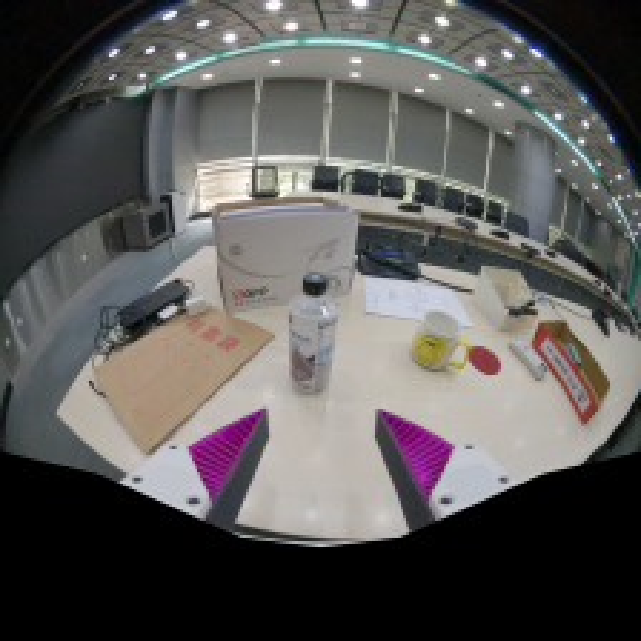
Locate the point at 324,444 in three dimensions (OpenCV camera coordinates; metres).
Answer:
(0.004, 0.179, 0.324)

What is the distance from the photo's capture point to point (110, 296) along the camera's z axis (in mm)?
2115

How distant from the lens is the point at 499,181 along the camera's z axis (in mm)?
4099

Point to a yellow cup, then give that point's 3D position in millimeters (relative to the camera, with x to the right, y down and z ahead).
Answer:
(436, 347), at (210, 52, 424)

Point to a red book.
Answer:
[570, 367]

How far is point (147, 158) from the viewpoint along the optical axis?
2.720 metres

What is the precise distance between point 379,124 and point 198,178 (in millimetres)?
3925

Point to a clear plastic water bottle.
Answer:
[313,336]

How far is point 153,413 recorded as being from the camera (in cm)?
30.8

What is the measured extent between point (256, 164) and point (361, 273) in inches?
188.71

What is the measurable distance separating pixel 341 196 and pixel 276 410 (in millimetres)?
2378

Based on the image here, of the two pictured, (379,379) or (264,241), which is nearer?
(379,379)

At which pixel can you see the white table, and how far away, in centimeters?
(321, 459), 30.4 centimeters

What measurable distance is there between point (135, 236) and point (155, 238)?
15.16 inches

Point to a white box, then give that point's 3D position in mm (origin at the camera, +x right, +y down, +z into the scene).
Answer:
[284, 247], at (-84, -162, 546)

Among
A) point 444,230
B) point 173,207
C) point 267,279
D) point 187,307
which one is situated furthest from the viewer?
point 173,207

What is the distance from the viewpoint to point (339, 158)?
167.69 inches

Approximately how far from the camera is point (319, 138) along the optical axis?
3.997m

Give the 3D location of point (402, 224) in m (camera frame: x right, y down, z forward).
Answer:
(0.614, -0.726, 1.758)

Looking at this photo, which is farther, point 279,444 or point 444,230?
point 444,230

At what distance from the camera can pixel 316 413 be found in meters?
0.368

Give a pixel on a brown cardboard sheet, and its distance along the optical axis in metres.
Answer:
(181, 367), 0.394 metres

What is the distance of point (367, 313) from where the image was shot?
0.605 m
